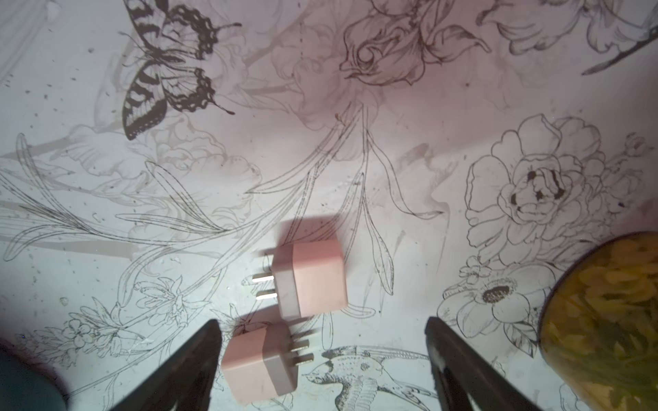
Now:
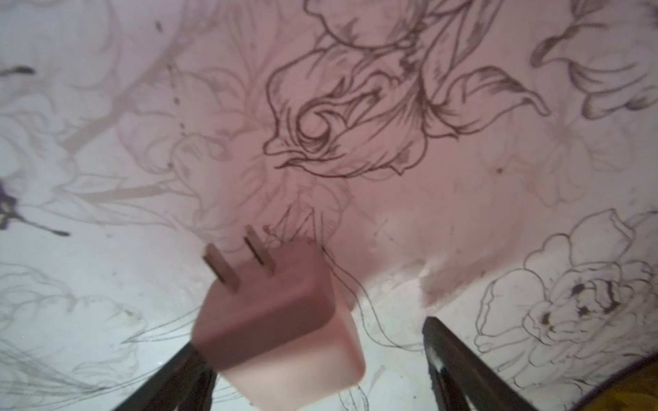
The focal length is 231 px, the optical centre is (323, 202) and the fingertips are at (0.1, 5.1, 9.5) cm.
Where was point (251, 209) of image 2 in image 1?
[329, 103]
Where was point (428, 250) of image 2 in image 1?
[429, 137]
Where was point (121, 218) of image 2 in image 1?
[262, 105]
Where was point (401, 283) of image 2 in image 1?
[413, 160]
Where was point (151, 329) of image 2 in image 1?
[262, 184]
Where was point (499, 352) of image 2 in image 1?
[484, 227]
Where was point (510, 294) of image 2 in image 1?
[485, 175]
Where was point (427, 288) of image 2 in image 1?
[430, 166]
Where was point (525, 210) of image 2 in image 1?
[486, 111]
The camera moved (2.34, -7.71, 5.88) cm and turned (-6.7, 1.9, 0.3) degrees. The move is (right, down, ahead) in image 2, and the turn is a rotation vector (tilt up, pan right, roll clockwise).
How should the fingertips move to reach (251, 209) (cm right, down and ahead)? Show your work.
In image 1: (329, 103)
Lens distortion: small, but non-square pixels can throw off triangulation
Depth by eye ≈ 7.9 cm
Right of the camera = (x − centre x) × depth ÷ focal length = (251 − 323) × 7.9 ÷ 231 = -2.5 cm
Down from the camera = (y − centre y) × depth ÷ focal length = (209 − 202) × 7.9 ÷ 231 = 0.2 cm
From the fingertips = (right, down, depth) − fingertips = (-2.5, 0.2, 7.9) − (0.1, 5.1, 9.5) = (-2.6, -4.9, -1.6) cm
Between the fingers? no
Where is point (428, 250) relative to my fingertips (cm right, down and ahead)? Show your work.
In image 1: (429, 137)
Lens distortion: small, but non-square pixels can throw off triangulation
Depth by eye ≈ 9.3 cm
Right of the camera = (x − centre x) × depth ÷ focal length = (428 − 323) × 9.3 ÷ 231 = 4.2 cm
Down from the camera = (y − centre y) × depth ÷ focal length = (250 − 202) × 9.3 ÷ 231 = 1.9 cm
From the fingertips = (right, down, depth) − fingertips = (4.2, 1.9, 9.3) − (0.1, 5.1, 9.5) = (4.1, -3.2, -0.2) cm
Between the fingers? no
